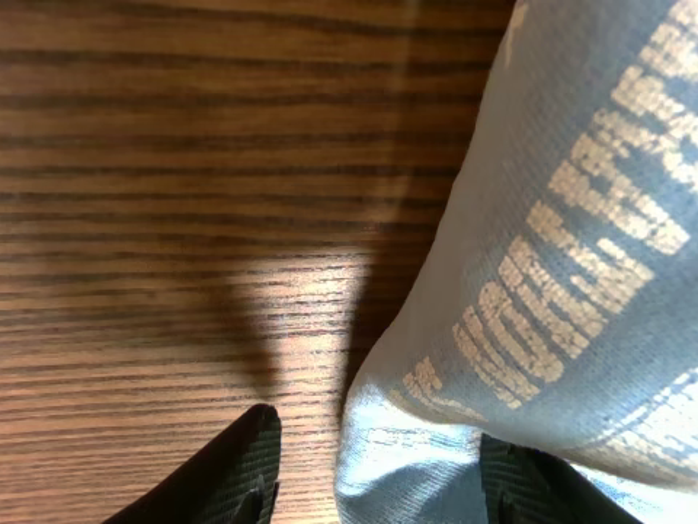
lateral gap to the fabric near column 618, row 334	right 3.9 cm
